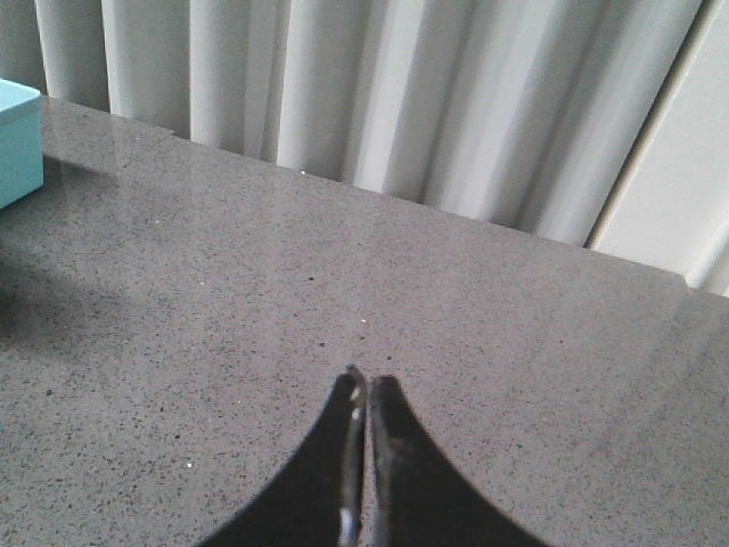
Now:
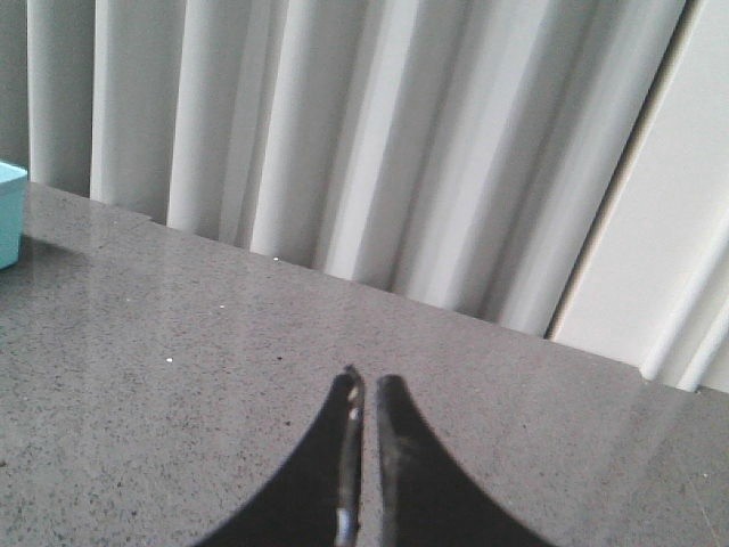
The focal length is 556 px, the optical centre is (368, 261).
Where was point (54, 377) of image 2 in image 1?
[90, 305]
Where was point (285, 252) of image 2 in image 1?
[312, 163]
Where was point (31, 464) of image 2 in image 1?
[76, 392]
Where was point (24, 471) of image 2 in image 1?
[70, 398]
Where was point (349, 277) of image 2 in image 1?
[379, 188]
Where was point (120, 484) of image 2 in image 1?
[162, 409]
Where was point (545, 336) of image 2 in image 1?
[585, 245]
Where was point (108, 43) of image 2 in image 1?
out of view
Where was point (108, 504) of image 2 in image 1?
[152, 428]
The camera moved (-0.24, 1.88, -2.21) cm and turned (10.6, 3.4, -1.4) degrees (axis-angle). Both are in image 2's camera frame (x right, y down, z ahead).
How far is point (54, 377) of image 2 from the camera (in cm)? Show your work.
Match in image 1: (90, 305)
Lens distortion: small
Corrected for the turn = (90, 305) rotated by (-10.6, -3.4, 1.4) degrees = (35, 407)
Disparity in y = 407 - 377 = 30 px
Pixels from centre = 407 - 261 = 146 px
Depth = (focal length · move down - pixels from centre · move ahead) / disparity = (556 · 1.88 - 146 · (-2.21)) / 30 = (1045.28 - (-322.66)) / 30 = 1367.94 / 30 = 45.6 cm
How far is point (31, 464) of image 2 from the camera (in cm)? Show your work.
Match in image 1: (76, 392)
Lens distortion: small
Corrected for the turn = (76, 392) rotated by (-10.6, -3.4, 1.4) degrees = (7, 505)
Disparity in y = 505 - 464 = 41 px
Pixels from centre = 505 - 261 = 244 px
Depth = (focal length · move down - pixels from centre · move ahead) / disparity = (556 · 1.88 - 244 · (-2.21)) / 41 = (1045.28 - (-539.24)) / 41 = 1584.52 / 41 = 38.6 cm
